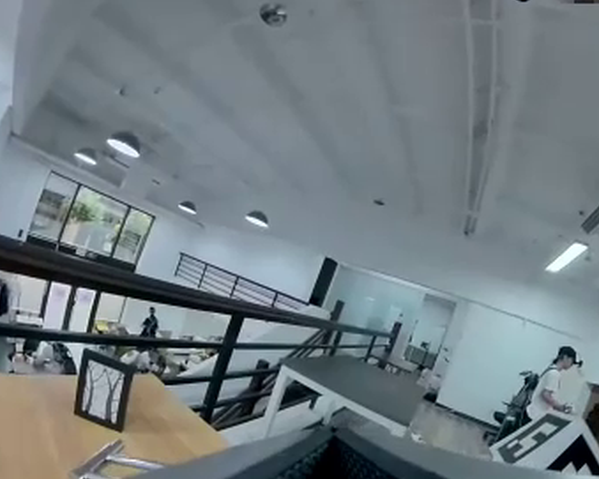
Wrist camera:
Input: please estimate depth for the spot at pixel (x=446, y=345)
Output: 4.41 m
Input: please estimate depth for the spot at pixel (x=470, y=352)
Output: 3.98 m
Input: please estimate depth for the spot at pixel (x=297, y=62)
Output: 3.05 m
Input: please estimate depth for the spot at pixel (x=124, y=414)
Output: 0.43 m
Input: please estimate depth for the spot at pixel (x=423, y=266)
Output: 4.95 m
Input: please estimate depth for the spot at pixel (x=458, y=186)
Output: 3.84 m
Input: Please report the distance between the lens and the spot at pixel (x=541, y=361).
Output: 3.21 m
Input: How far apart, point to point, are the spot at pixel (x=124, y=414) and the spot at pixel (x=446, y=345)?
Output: 5.39 m
